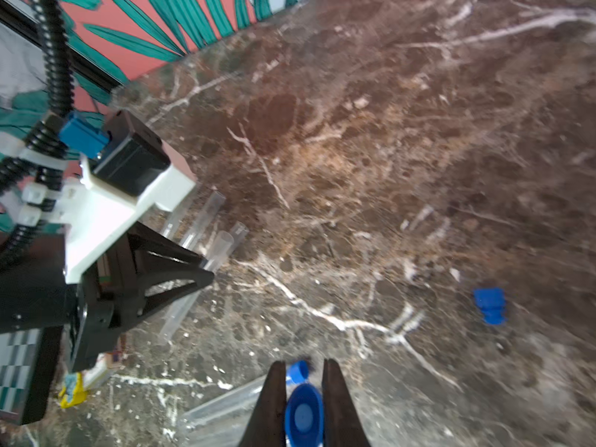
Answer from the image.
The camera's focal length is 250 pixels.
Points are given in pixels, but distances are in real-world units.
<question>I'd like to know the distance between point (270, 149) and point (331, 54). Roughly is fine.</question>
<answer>13 centimeters.</answer>
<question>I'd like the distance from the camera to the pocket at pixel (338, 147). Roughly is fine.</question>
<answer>The camera can't see the pocket from here.</answer>
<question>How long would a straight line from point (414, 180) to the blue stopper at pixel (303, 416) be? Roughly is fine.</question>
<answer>19 centimeters.</answer>
